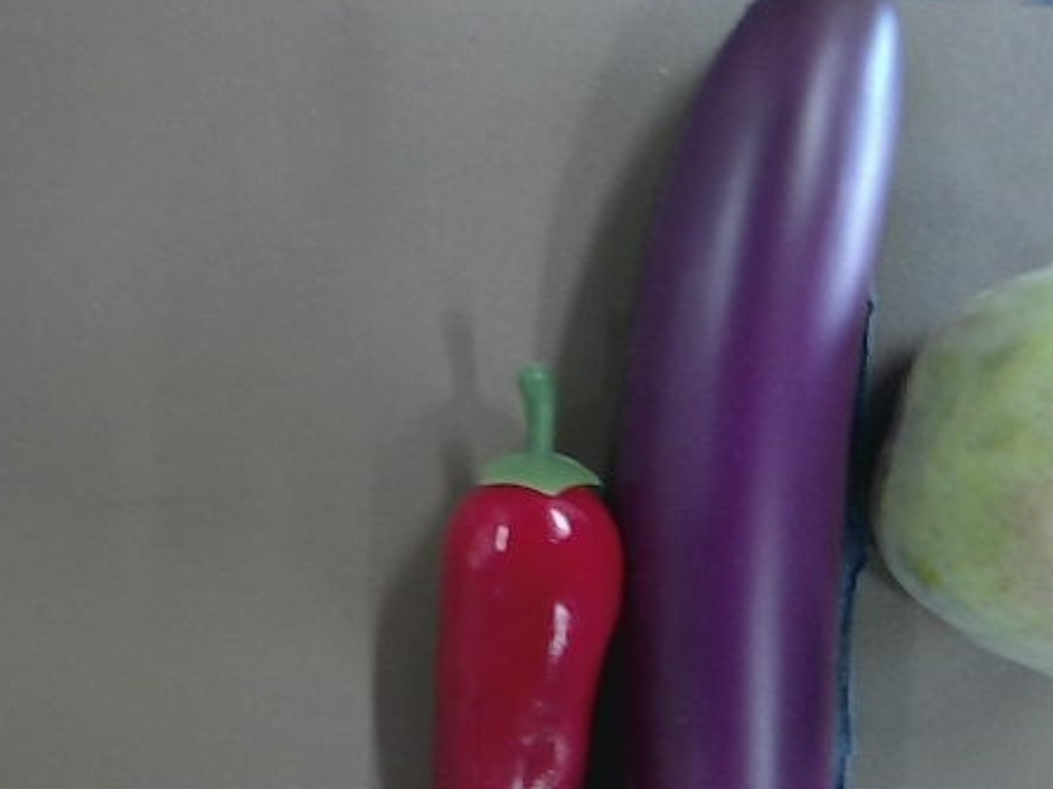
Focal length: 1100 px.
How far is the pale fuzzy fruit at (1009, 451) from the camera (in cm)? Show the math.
Real span ≈ 6.8 cm
Endpoints: (1009, 281), (1009, 655)
Apparent span = 655 - 281 = 374 px
Depth = focal length × real span / apparent span = 1100 × 6.8 / 374 = 20.0 cm
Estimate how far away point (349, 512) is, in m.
0.219
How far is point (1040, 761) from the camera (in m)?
0.240
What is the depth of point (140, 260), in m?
0.214
